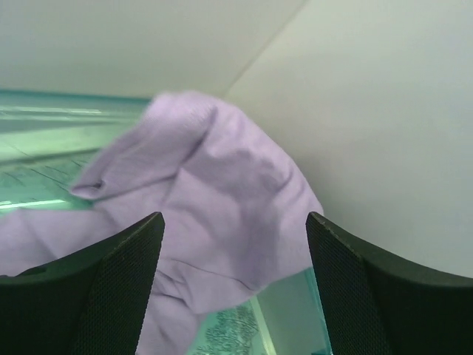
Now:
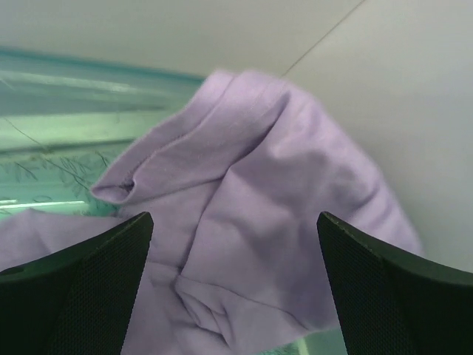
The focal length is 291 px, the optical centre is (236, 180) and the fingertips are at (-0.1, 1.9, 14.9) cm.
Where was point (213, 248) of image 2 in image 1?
[175, 232]
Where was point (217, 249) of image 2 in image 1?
[178, 232]
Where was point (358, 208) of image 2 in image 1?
[279, 190]
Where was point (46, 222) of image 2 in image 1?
[35, 217]
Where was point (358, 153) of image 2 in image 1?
[276, 148]
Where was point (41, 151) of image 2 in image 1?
[25, 161]
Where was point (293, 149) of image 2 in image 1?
[226, 149]
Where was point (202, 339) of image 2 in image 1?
[166, 303]
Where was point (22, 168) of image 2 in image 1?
[10, 176]
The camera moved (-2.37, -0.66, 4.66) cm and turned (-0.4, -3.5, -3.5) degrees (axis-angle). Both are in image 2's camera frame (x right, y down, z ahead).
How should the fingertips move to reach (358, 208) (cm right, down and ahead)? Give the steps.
Same point in image 1: (279, 190)
Lens distortion: small
Without the rotation = (279, 190) rotated by (0.4, 3.5, 3.5) degrees = (297, 191)
Shift in x = 297 − 358 = -61 px
Pixels from centre = 297 − 236 = 61 px
Depth = (focal length × move right − pixels from centre × move ahead) / shift = (291 × (-2.37) − 61 × 4.66) / (-61) = (-689.67 − 284.26) / (-61) = -973.93 / (-61) = 16.0 cm
Right of the camera = (x − centre x) × depth / focal length = (358 − 236) × 16.0 / 291 = 6.7 cm
Down from the camera = (y − centre y) × depth / focal length = (208 − 180) × 16.0 / 291 = 1.5 cm
Offset = (right, down, depth) − fingertips = (6.7, 1.5, 16.0) − (-0.1, 1.9, 14.9) = (6.8, -0.4, 1.1) cm
Would the fingertips close on that exact spot? no
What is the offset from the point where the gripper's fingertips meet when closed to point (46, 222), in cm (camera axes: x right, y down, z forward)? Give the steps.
Same point in image 1: (35, 217)
Lens distortion: small
Without the rotation = (35, 217) rotated by (0.4, 3.5, 3.5) degrees = (59, 202)
Shift in y = 202 − 222 = -20 px
Pixels from centre = 202 − 180 = 22 px
Depth = (focal length × move down − pixels from centre × move ahead) / shift = (291 × (-0.66) − 22 × 4.66) / (-20) = (-192.06 − 102.52) / (-20) = -294.58 / (-20) = 14.7 cm
Right of the camera = (x − centre x) × depth / focal length = (46 − 236) × 14.7 / 291 = -9.6 cm
Down from the camera = (y − centre y) × depth / focal length = (222 − 180) × 14.7 / 291 = 2.1 cm
Offset = (right, down, depth) − fingertips = (-9.6, 2.1, 14.7) − (-0.1, 1.9, 14.9) = (-9.5, 0.2, -0.2) cm
Would the fingertips close on that exact spot? no
